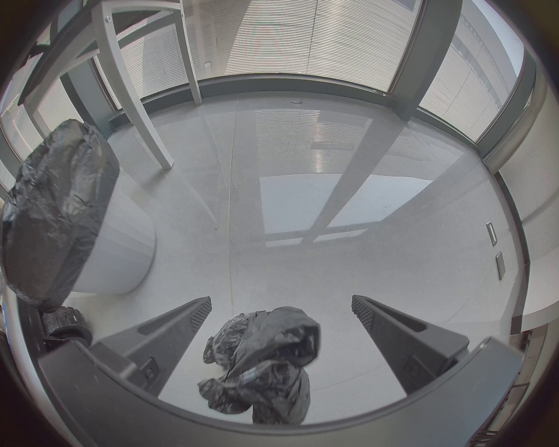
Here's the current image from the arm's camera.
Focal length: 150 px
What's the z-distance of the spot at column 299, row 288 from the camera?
0.222 m.

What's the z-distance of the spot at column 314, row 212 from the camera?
0.281 m.

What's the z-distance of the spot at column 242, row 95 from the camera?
0.500 m.

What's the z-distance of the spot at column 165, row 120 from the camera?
0.430 m.

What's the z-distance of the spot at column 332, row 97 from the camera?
0.529 m.

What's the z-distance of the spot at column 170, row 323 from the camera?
0.052 m.

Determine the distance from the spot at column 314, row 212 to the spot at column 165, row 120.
0.658 m.

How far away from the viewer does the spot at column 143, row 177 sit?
0.309 m.

